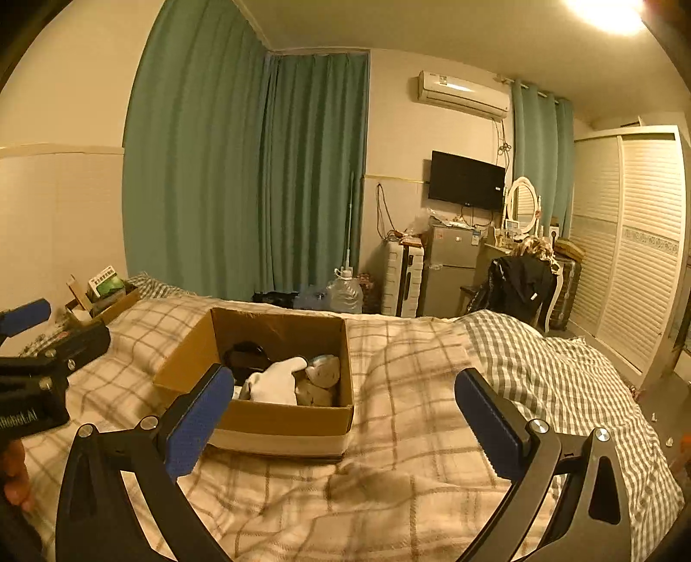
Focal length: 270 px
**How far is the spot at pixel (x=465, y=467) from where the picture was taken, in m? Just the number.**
0.201

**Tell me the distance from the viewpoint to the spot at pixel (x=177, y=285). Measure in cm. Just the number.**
119.1

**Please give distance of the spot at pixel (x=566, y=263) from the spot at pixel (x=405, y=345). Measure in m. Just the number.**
2.386

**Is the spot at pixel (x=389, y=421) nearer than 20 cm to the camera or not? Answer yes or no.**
No

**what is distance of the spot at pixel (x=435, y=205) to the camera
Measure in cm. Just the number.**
217.5

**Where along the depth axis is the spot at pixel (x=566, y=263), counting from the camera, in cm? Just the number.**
181.1

